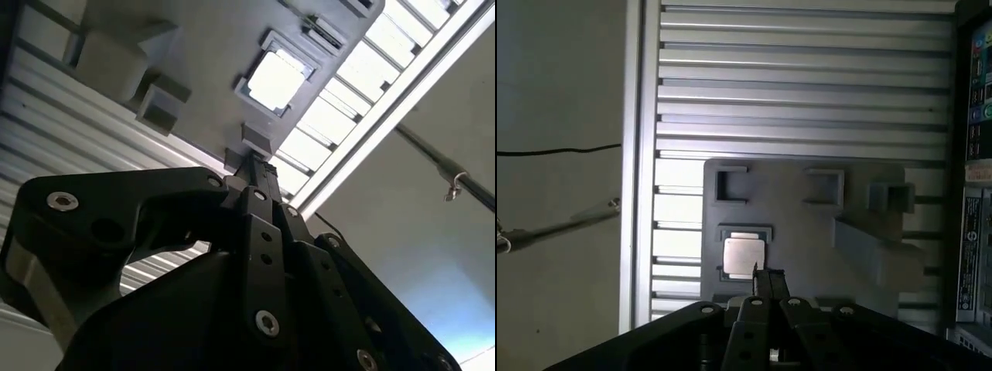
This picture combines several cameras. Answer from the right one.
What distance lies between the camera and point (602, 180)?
3.824 feet

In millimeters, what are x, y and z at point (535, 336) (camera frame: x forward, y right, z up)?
(1199, -833, -585)

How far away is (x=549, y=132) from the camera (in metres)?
1.168

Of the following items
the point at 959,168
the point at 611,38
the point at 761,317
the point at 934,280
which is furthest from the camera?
the point at 611,38

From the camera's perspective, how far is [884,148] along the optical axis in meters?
0.333

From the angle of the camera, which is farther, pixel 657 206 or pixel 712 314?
pixel 657 206

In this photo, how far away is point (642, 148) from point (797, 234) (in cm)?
19.6

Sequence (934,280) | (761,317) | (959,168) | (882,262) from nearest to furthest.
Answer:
(761,317) → (882,262) → (959,168) → (934,280)

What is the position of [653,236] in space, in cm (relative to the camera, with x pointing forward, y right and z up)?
(34.2, -10.3, -5.3)

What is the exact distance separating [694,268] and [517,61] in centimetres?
130.2

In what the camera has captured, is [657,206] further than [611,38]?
No

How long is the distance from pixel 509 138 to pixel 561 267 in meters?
0.540

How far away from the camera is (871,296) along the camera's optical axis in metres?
0.334

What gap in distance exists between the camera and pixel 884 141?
13.08 inches

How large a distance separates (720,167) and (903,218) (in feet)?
0.688

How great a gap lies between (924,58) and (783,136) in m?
0.175

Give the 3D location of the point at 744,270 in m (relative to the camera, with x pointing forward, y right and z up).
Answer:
(0.319, 0.000, -0.085)

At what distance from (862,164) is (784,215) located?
0.101m

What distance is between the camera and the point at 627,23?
33.2cm

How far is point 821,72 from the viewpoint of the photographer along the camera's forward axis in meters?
0.331

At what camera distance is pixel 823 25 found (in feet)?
1.081

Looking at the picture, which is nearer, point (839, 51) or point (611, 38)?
point (839, 51)

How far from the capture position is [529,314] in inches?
47.01
